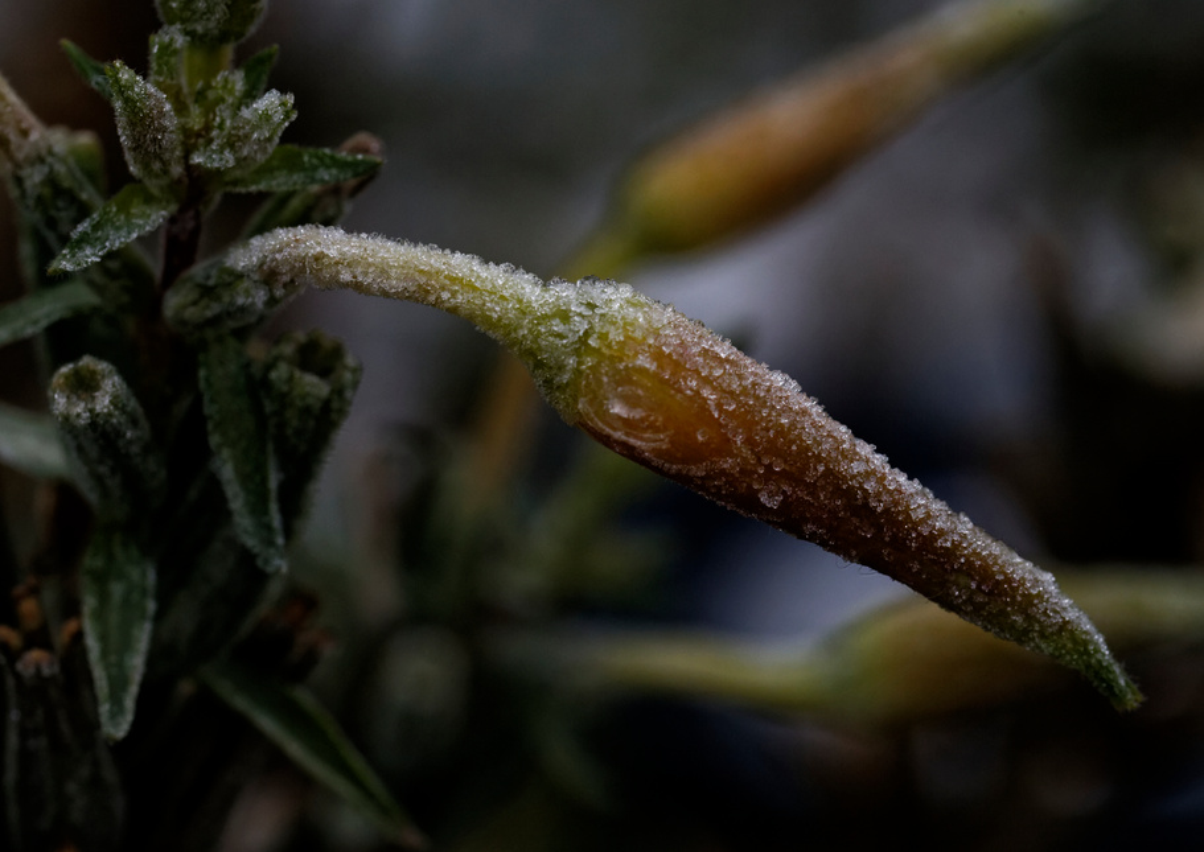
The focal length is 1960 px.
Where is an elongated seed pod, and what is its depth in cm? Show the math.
Location: (711, 424)
Edge pixels: (275, 233), (1134, 688)
Apparent size = √((1134 - 275)² + (688 - 233)²) = 972 px
Real size ≈ 3.3 cm
Distance = focal length × real size / apparent size = 1960 × 3.3 / 972 = 6.7 cm
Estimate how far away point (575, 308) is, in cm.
6.6
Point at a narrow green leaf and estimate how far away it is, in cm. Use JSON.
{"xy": [241, 448], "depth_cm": 6.9}
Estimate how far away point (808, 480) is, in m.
0.066
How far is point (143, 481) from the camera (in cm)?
7.2
